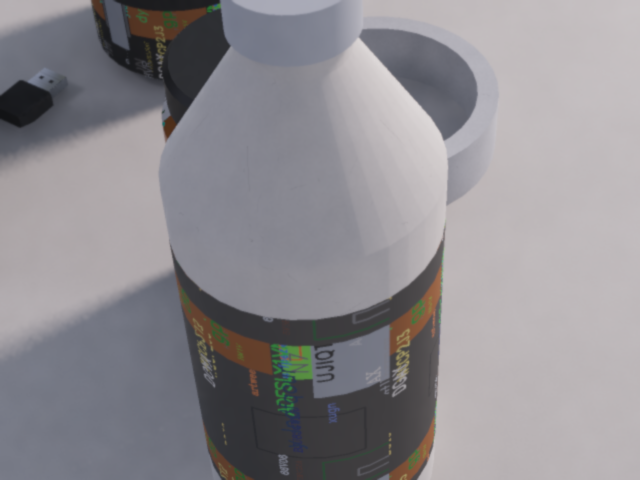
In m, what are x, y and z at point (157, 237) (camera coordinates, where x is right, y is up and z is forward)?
(-0.059, 0.001, 0.452)

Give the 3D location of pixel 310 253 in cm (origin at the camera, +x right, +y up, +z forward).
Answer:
(-0.2, -0.3, 27.2)

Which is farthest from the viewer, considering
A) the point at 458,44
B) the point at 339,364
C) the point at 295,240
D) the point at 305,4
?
the point at 458,44

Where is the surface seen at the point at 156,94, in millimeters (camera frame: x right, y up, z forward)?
(-67, 59, 508)

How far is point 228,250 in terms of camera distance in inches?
10.84

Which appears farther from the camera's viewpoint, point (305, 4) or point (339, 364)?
point (339, 364)

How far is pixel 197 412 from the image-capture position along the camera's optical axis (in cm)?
39.7

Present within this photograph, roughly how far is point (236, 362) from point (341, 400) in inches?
1.10

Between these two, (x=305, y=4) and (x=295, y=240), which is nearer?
(x=305, y=4)

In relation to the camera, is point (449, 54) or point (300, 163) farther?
point (449, 54)

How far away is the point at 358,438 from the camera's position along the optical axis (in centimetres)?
32.3

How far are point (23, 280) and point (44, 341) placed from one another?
3.0 centimetres

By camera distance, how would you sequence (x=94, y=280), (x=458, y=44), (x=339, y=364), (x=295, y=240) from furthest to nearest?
1. (x=458, y=44)
2. (x=94, y=280)
3. (x=339, y=364)
4. (x=295, y=240)

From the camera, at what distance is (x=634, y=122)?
48.4 cm

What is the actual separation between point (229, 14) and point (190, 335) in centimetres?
9.7

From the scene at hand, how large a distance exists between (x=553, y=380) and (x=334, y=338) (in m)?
0.133

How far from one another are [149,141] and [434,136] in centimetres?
21.7

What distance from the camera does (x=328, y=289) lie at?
0.278 metres

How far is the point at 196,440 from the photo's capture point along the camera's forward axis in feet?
1.279

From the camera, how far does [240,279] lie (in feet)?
0.917

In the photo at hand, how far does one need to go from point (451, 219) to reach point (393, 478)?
0.132 meters

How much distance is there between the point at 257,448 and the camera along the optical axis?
329 mm

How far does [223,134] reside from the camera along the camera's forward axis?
27.1 centimetres
